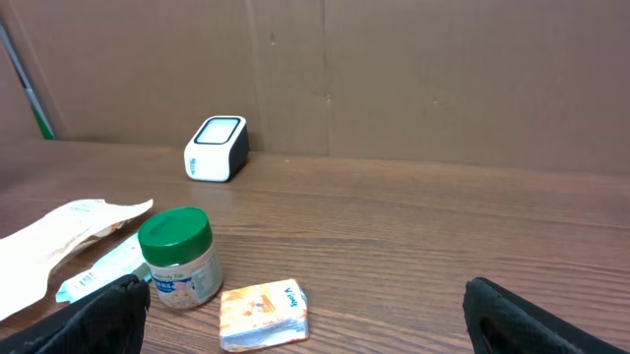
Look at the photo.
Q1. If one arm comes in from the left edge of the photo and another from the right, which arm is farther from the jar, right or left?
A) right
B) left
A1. A) right

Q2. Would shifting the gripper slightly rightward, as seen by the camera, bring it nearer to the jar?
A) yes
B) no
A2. B) no

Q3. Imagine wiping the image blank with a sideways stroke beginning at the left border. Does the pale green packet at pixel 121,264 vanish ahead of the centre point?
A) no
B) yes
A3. B) yes

